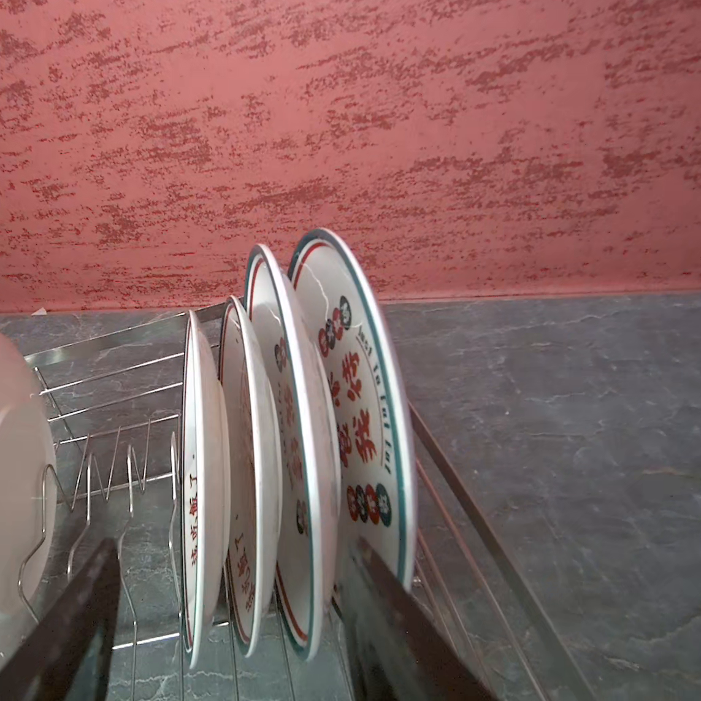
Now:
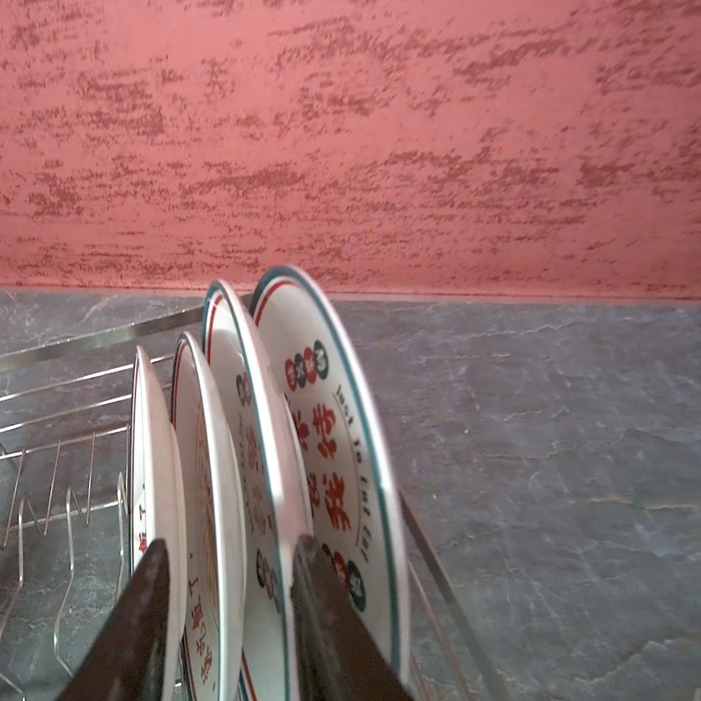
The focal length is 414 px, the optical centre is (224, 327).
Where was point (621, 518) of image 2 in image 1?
[677, 489]
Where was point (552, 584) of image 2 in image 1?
[603, 550]
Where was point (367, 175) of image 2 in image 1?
[394, 183]
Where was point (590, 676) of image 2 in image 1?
[648, 636]
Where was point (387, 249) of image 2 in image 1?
[420, 254]
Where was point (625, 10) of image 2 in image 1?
[622, 12]
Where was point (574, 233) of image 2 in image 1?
[609, 225]
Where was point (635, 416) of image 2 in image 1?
[690, 394]
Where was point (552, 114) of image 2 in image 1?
[566, 112]
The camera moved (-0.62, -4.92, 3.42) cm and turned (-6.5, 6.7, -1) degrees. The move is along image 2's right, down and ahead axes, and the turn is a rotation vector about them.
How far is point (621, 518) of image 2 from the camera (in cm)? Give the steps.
In image 1: (677, 489)
Lens distortion: small, but non-square pixels can throw off triangulation
Depth ≈ 27.5 cm
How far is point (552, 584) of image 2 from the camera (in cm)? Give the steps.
In image 1: (603, 550)
Lens distortion: small, but non-square pixels can throw off triangulation
Depth ≈ 25.8 cm
